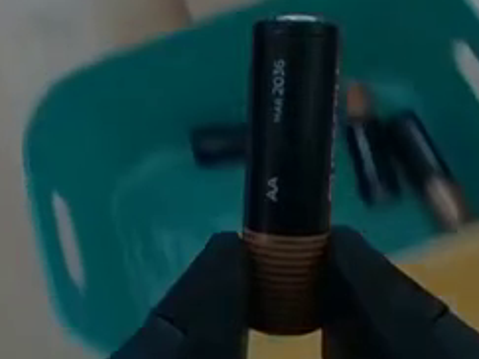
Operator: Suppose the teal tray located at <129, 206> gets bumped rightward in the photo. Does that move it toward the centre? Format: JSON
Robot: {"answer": "yes"}
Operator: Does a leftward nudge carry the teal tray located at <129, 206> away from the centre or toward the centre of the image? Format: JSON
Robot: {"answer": "away from the centre"}
